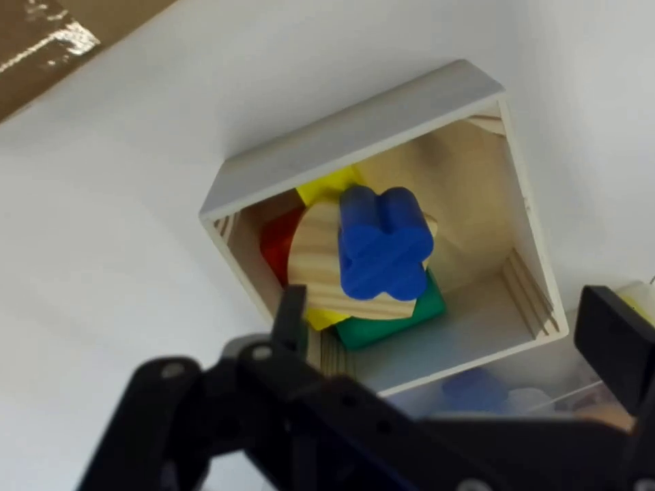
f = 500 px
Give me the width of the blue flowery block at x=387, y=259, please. 3.9 centimeters
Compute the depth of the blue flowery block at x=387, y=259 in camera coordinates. 20.5 centimeters
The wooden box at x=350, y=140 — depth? 21.2 centimeters
